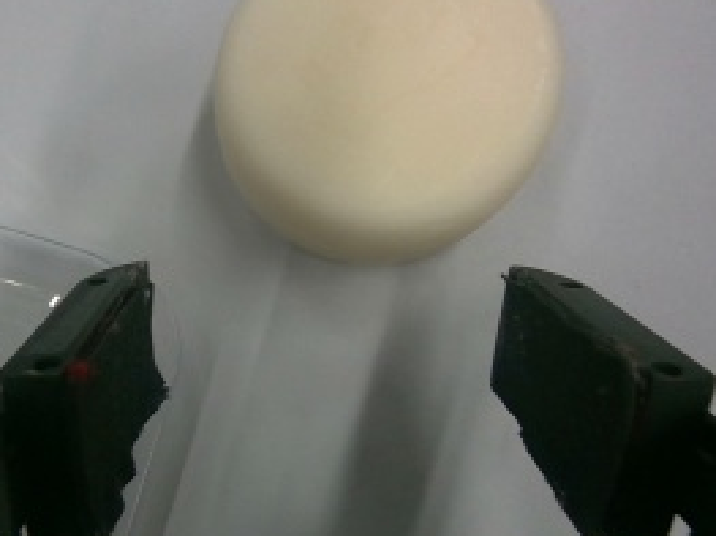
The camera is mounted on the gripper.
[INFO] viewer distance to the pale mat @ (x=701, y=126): 6 inches
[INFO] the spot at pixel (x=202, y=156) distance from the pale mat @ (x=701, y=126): 5 inches
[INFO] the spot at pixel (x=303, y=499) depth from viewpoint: 5 inches
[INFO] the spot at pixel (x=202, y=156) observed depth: 6 inches
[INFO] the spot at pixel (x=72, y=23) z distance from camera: 6 inches
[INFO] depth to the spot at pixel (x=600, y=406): 3 inches
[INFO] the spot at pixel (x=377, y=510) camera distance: 5 inches
